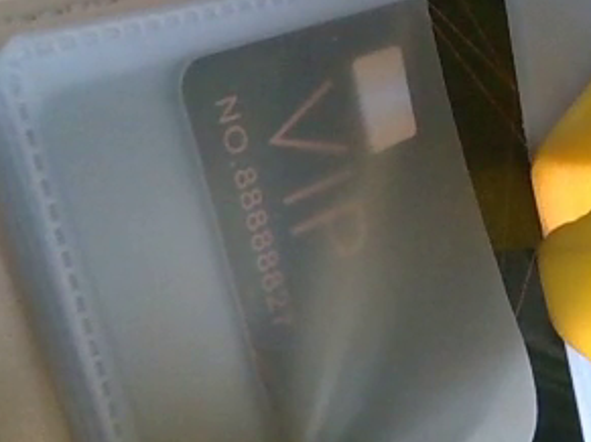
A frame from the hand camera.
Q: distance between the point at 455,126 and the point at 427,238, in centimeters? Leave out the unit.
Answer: 1.6
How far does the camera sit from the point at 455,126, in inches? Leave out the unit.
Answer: 4.3
